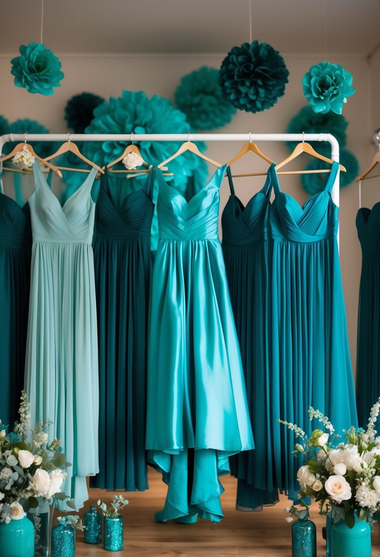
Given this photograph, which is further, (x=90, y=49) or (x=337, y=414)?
(x=90, y=49)

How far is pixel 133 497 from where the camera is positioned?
9.53ft

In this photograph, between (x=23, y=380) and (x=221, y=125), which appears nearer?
(x=23, y=380)

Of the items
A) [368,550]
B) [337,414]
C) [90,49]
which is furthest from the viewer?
[90,49]

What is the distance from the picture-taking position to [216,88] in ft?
11.4

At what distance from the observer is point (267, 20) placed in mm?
3309

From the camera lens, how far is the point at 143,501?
285cm

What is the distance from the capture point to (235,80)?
280 centimetres

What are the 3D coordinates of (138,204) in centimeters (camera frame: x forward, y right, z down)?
(253, -23, -33)

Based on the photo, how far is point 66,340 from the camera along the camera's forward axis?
245 centimetres

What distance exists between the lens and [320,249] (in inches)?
100

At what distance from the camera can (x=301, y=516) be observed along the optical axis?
7.02ft

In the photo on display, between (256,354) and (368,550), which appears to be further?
(256,354)

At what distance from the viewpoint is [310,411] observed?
83.2 inches

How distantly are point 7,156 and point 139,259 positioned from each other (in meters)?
0.78

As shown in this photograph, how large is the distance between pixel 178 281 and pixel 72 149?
82 centimetres

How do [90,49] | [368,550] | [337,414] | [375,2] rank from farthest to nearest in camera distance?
[90,49] → [375,2] → [337,414] → [368,550]

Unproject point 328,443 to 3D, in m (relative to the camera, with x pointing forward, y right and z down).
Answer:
(2.21, 0.54, 0.64)

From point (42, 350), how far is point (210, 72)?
2040mm

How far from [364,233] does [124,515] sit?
173 cm

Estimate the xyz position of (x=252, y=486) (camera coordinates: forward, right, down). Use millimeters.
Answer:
(2510, 278, 922)

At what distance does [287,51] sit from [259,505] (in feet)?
9.15

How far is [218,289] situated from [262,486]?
86 centimetres
